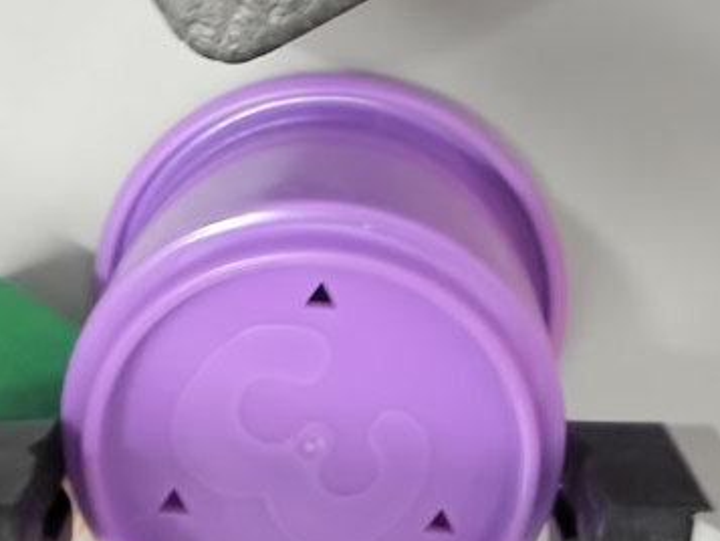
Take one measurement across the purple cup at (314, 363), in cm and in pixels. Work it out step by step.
Physical size ≈ 4.8 cm
Endpoints: (74, 360), (558, 367)
Size in the image = √((558 - 74)² + (367 - 360)²) = 484 px
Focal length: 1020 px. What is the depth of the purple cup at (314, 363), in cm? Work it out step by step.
Depth = focal length × physical size / size in the image = 1020 × 4.8 / 484 = 10.1 cm
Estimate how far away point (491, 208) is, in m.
0.12
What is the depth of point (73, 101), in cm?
12.1
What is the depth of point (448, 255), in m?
0.10
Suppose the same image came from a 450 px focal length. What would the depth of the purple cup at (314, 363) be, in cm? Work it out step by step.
Depth = focal length × physical size / size in the image = 450 × 4.8 / 484 = 4.5 cm
